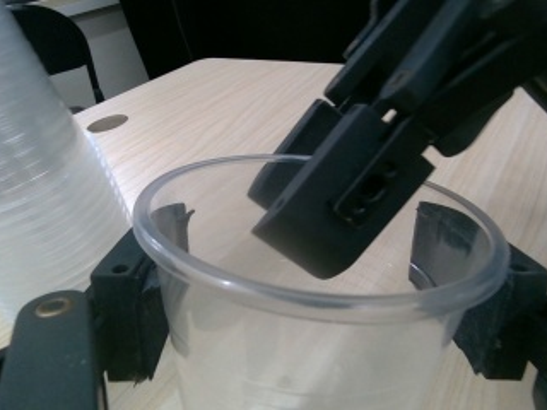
Q1. Depth estimate for the cup at pixel (313, 340), please.
Options: 39 mm | 59 mm
A1. 59 mm

Q2. Say whether the spot at (284, 120) is located less than 200 mm from the camera that shot this.
Options: Yes | No
A2. No

Q3. how far away is the cup at pixel (313, 340) from the spot at (498, 181)
Options: 423 mm | 246 mm
A3. 246 mm

Q4. Which sits further from the lens, the spot at (77, 108) or the spot at (127, 58)?
Options: the spot at (127, 58) | the spot at (77, 108)
A4. the spot at (127, 58)

Q5. Judging by depth only, is the spot at (498, 181) nearer to the viewer than the spot at (41, 36)?
Options: Yes | No
A5. Yes

Q6. Is the spot at (219, 134) more than 590 mm from where the picture was taken?
Options: Yes | No
A6. No

